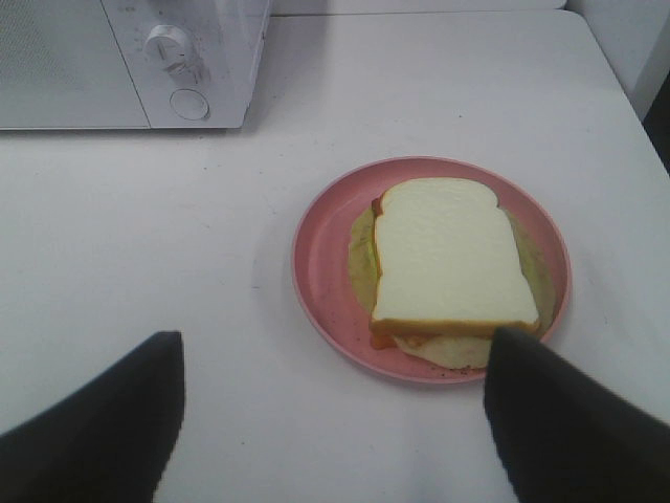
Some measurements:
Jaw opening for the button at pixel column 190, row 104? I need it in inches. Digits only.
1.4
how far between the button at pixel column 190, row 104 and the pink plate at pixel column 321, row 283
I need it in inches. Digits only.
8.8
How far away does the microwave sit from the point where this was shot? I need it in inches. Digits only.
18.6
